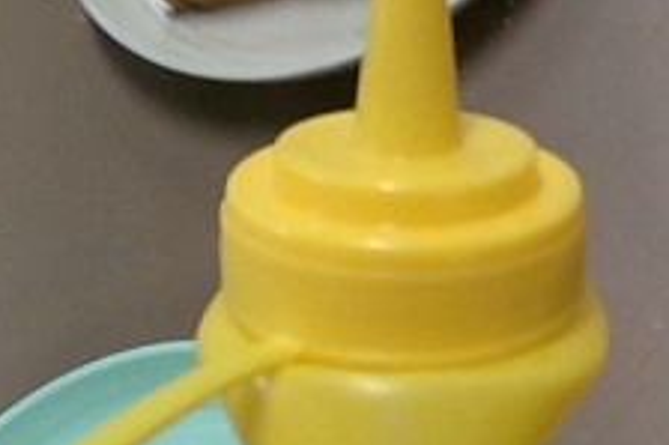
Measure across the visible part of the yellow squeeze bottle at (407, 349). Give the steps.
True size ~ 3.6 cm
Endpoints: (223, 269), (562, 417)
Size in the image = sqrt((562 - 223)**2 + (417 - 269)**2) = 370 px
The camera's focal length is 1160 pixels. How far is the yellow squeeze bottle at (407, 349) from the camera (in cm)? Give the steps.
Distance from the camera = focal length * true size / size in the image = 1160 * 3.6 / 370 = 11.3 cm
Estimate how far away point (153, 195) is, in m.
0.388
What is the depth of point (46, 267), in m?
0.387
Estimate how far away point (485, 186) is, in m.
0.109
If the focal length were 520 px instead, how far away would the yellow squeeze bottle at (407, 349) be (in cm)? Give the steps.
Distance from the camera = focal length * true size / size in the image = 520 * 3.6 / 370 = 5.1 cm
